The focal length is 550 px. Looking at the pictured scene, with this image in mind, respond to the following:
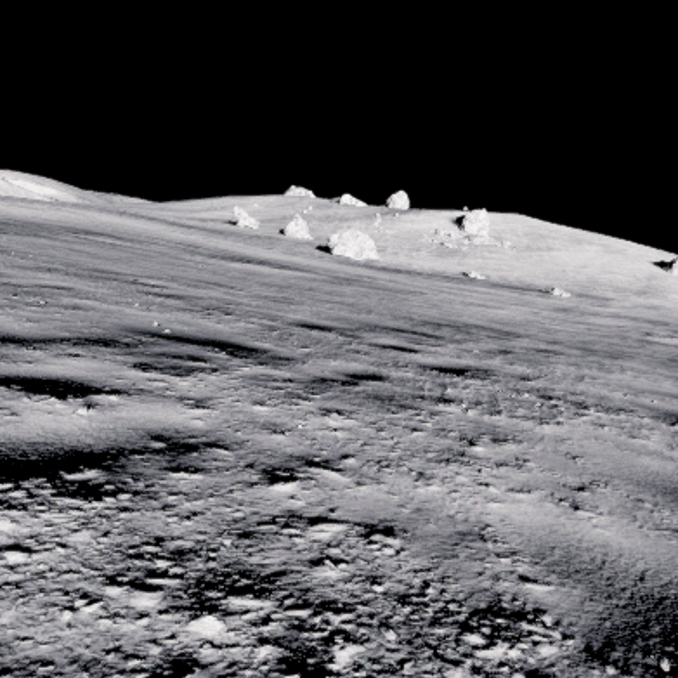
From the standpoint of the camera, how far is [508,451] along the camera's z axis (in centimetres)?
302

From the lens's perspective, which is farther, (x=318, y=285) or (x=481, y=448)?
(x=318, y=285)

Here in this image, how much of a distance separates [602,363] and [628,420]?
4.61 m

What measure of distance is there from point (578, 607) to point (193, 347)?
11.7 ft

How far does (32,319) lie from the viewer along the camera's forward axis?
14.9 ft

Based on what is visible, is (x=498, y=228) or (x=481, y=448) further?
(x=498, y=228)

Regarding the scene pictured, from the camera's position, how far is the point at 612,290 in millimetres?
51434

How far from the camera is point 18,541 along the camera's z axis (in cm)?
148

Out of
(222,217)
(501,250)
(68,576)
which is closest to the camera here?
(68,576)

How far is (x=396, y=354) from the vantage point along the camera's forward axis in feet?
19.5

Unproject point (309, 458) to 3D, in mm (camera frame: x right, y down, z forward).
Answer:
(-130, 544, 2442)

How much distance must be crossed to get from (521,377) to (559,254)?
63.7 meters

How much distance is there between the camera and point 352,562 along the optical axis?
1.61 m

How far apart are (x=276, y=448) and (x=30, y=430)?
39.5 inches

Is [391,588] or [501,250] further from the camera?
[501,250]

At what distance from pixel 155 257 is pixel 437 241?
50466mm

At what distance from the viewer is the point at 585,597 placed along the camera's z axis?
62.9 inches

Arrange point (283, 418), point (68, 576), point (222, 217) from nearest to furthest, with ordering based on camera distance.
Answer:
point (68, 576), point (283, 418), point (222, 217)

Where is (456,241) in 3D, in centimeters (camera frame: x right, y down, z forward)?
(1329, -1043, 6368)

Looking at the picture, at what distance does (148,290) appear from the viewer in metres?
7.84

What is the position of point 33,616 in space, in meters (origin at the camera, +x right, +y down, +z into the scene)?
(-0.68, 0.62, 1.19)

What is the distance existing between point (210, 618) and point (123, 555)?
362 mm

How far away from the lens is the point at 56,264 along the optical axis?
9.06 m
